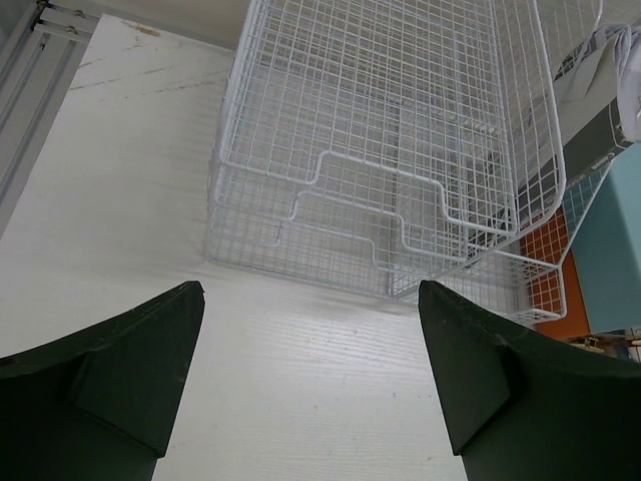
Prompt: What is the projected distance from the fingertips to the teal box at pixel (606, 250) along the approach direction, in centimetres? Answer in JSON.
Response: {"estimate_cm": 18.3}

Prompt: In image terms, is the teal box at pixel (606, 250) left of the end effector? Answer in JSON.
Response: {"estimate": false}

